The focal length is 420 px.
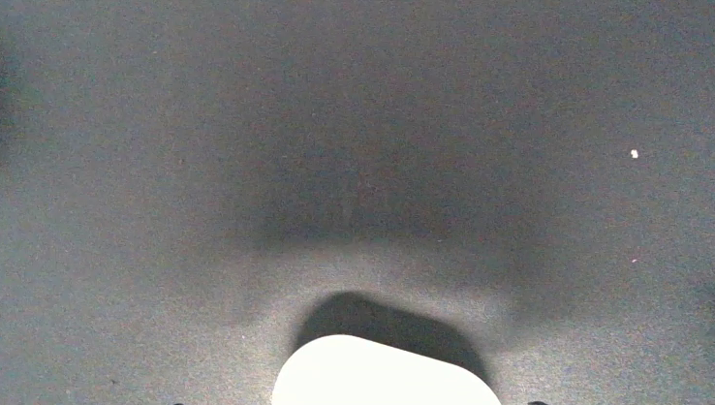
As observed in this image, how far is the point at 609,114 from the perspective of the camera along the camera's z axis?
0.122 metres

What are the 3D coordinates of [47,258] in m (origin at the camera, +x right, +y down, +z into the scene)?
(-0.106, 0.019, 0.140)

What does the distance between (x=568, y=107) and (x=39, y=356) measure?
0.192 metres

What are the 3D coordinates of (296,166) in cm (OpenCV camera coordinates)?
(-1.9, -1.1, 13.0)

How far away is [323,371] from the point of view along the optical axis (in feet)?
0.440

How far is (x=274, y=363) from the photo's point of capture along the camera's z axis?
0.137 metres

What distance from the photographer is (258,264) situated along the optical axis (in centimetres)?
13.4

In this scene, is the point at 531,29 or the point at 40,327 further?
the point at 40,327

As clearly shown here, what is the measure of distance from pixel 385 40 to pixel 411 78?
0.046 feet

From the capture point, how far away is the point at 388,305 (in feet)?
0.434

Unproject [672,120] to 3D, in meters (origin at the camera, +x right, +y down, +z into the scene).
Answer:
(0.090, -0.024, 0.121)

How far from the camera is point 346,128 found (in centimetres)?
12.8

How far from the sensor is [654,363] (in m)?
0.128

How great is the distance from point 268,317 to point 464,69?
9.8 cm

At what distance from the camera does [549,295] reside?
12.8 cm

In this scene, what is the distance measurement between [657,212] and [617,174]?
0.052 ft

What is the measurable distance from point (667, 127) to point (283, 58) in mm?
114

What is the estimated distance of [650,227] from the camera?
0.408ft

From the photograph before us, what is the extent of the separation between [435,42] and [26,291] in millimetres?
159
